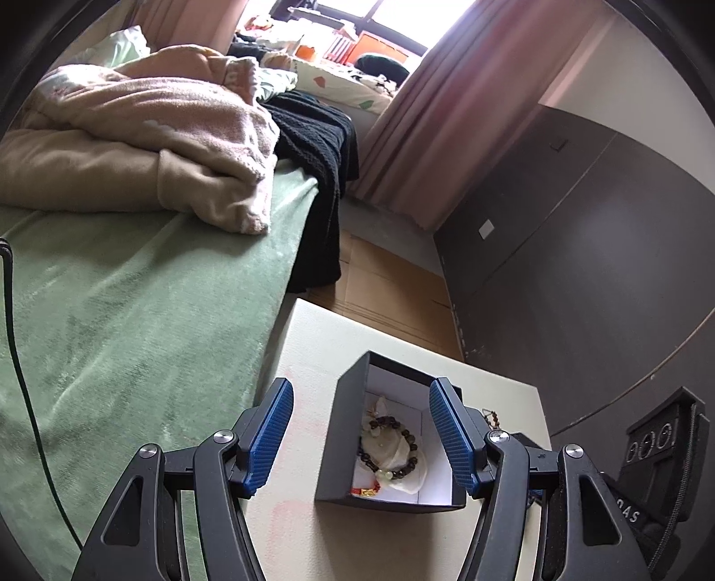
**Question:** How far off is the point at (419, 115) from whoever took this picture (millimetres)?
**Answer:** 1131 mm

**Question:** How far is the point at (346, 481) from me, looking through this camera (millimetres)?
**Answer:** 145 mm

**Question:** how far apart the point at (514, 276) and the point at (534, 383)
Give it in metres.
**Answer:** 0.451 m

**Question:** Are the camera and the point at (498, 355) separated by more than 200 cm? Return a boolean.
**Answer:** false

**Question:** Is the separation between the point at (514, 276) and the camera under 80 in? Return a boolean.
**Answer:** true

